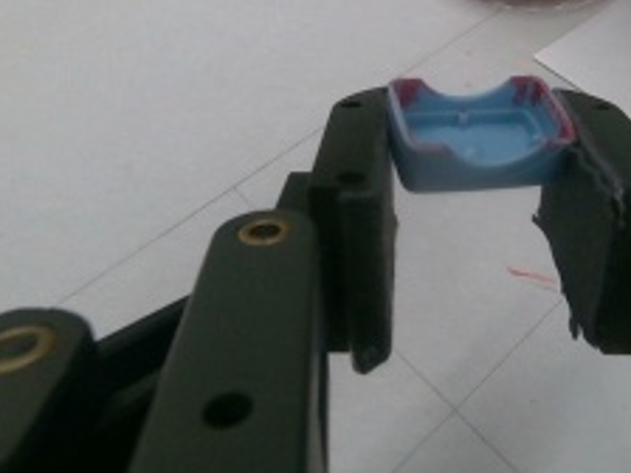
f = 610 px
Relative to the camera, is the spot at 297,204 nearer than the spot at 122,201?
yes
how far the spot at 15,111 from the spot at 392,465
Give it in inches. Round it. Spell it out.
seven inches
Give the depth of the spot at 392,465 relative to the camera. Give it in inches. Round it. Spell it out.
five inches
At what distance from the camera does the spot at 429,367 appear (inches)? Round it. Spell it out.
six inches
Please compare the spot at 15,111 and the spot at 491,398 and say which is nearer to the camera.
the spot at 491,398
the depth at the spot at 254,181 (inches)? Round it. Spell it out.
seven inches
